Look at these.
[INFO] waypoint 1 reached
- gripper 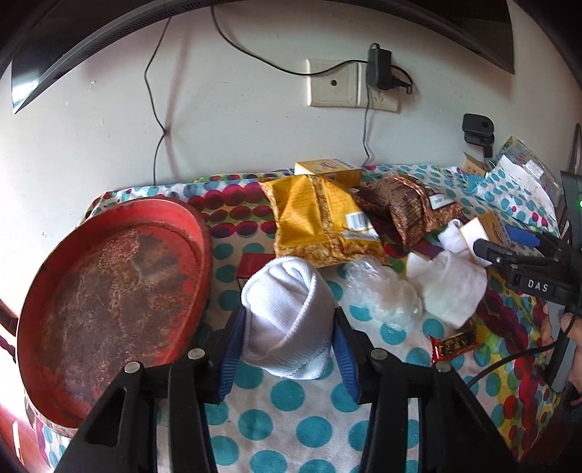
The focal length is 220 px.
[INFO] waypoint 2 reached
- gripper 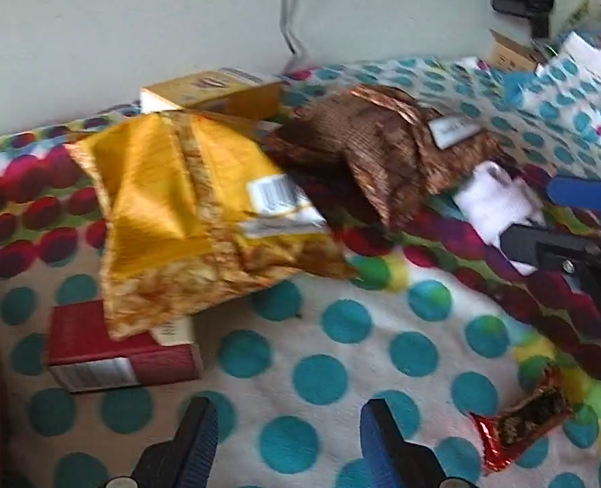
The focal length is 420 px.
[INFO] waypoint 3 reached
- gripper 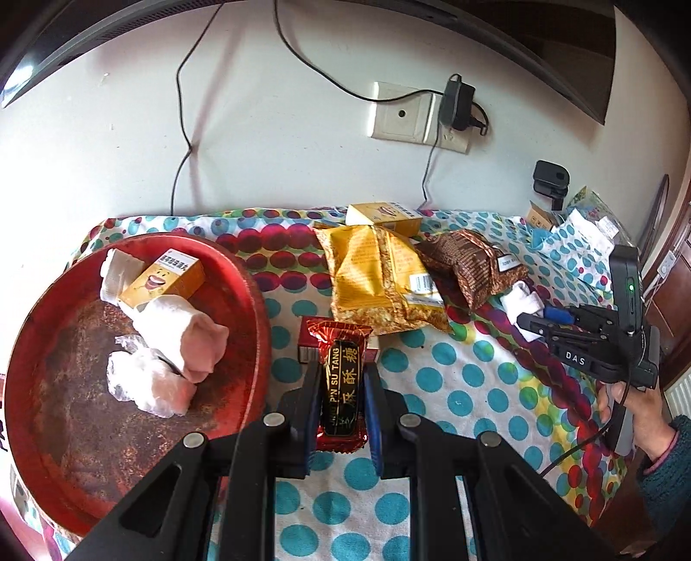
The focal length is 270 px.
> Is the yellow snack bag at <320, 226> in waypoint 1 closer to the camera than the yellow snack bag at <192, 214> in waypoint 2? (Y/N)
N.
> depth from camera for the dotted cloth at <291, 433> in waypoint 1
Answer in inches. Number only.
4.6
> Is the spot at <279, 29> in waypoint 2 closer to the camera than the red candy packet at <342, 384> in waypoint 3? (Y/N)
N.
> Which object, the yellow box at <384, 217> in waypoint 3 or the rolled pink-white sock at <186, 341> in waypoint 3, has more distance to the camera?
yellow box
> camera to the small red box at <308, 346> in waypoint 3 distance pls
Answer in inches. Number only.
7.6
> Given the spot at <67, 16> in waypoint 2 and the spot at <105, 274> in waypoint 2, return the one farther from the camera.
spot at <67, 16> in waypoint 2
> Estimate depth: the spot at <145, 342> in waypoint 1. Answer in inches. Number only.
6.5
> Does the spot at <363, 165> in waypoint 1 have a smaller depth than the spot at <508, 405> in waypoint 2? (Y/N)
N.
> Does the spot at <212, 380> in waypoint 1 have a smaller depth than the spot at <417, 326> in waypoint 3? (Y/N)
Y.
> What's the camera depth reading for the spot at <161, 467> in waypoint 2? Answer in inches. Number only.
3.0
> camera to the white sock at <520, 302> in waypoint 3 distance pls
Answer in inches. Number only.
10.0
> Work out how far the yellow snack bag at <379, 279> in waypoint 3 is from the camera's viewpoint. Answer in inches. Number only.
9.6
